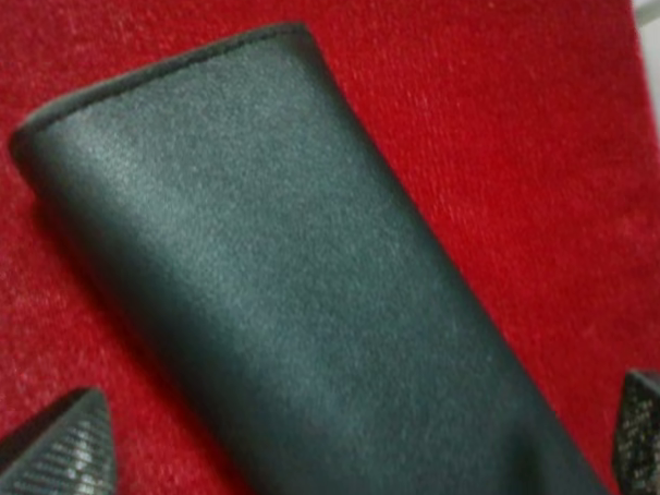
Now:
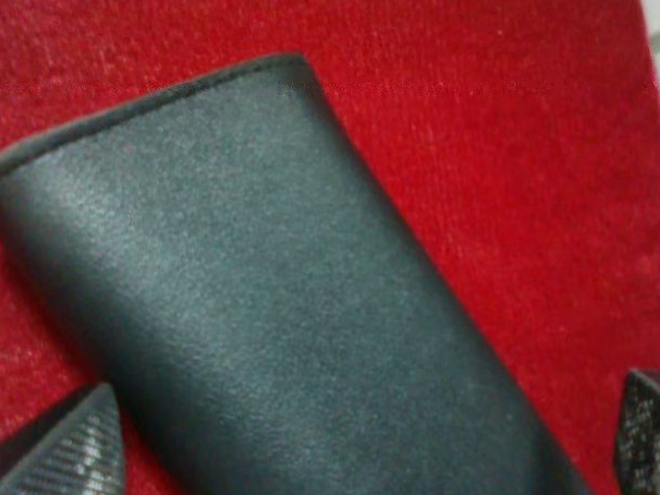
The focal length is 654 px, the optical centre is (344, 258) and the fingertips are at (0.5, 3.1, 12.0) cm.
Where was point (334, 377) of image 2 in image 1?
[332, 317]
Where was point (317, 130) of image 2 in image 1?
[318, 94]
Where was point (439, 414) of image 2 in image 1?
[425, 353]
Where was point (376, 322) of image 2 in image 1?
[370, 269]
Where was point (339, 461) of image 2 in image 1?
[335, 390]
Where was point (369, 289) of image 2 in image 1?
[364, 240]
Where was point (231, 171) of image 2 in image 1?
[240, 130]
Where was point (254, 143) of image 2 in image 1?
[260, 105]
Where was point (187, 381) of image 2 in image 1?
[203, 316]
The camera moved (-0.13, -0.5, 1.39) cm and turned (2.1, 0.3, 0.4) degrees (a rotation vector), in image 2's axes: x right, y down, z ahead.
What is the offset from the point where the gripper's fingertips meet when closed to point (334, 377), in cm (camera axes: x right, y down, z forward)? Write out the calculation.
Match in image 1: (332, 317)
Lens distortion: small
With the camera's turn undone = (332, 317) rotated by (-2.1, -0.3, -0.4) degrees = (329, 341)
Shift in y = 341 - 377 = -36 px
Pixels from centre = 341 - 258 = 83 px
Depth = (focal length * move down - pixels from centre * move ahead) / shift = (654 * (-0.5) - 83 * 1.39) / (-36) = (-327 - 115.37) / (-36) = -442.37 / (-36) = 12.3 cm
Right of the camera = (x - centre x) * depth / focal length = (334 - 344) * 12.3 / 654 = -0.2 cm
Down from the camera = (y - centre y) * depth / focal length = (377 - 258) * 12.3 / 654 = 2.2 cm
From the fingertips = (right, down, depth) - fingertips = (-0.2, 2.2, 12.3) - (0.5, 3.1, 12.0) = (-0.7, -0.9, 0.3) cm
If I closed now, would that point be between the fingertips? maybe
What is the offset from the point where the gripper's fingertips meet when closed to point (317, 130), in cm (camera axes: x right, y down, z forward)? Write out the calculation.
Match in image 1: (318, 94)
Lens distortion: small
With the camera's turn undone = (318, 94) rotated by (-2.1, -0.3, -0.4) degrees = (314, 119)
Shift in y = 119 - 130 = -11 px
Pixels from centre = 119 - 258 = -139 px
Depth = (focal length * move down - pixels from centre * move ahead) / shift = (654 * (-0.5) - (-139) * 1.39) / (-11) = (-327 - (-193.21)) / (-11) = -133.79 / (-11) = 12.2 cm
Right of the camera = (x - centre x) * depth / focal length = (317 - 344) * 12.2 / 654 = -0.5 cm
Down from the camera = (y - centre y) * depth / focal length = (130 - 258) * 12.2 / 654 = -2.4 cm
From the fingertips = (right, down, depth) - fingertips = (-0.5, -2.4, 12.2) - (0.5, 3.1, 12.0) = (-1.0, -5.5, 0.2) cm
If I closed now, would that point be between the fingertips? no
